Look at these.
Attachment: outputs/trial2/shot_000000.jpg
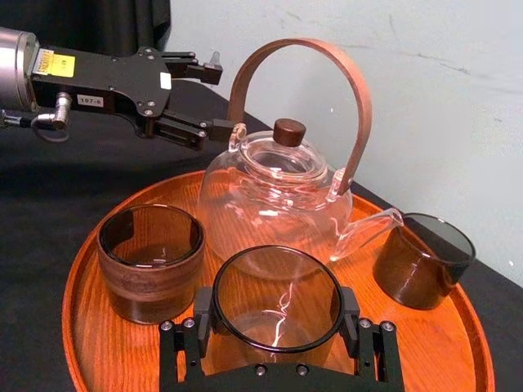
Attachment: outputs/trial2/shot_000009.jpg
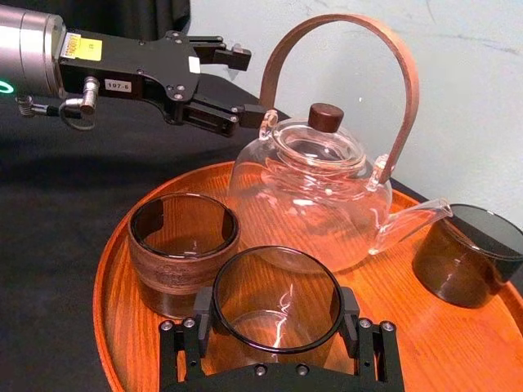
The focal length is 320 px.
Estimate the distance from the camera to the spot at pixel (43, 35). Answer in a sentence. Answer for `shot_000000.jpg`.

The distance between the lens and the spot at pixel (43, 35) is 78.3 centimeters.

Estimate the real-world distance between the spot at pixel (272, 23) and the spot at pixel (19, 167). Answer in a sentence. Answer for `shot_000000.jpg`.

The segment joining the spot at pixel (272, 23) and the spot at pixel (19, 167) has a length of 44.5 centimeters.

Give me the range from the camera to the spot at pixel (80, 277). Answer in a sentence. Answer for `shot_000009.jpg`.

The depth at the spot at pixel (80, 277) is 23.6 centimeters.

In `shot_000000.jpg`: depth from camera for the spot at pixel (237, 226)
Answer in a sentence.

Measured from the camera, the spot at pixel (237, 226) is 25.9 centimeters away.

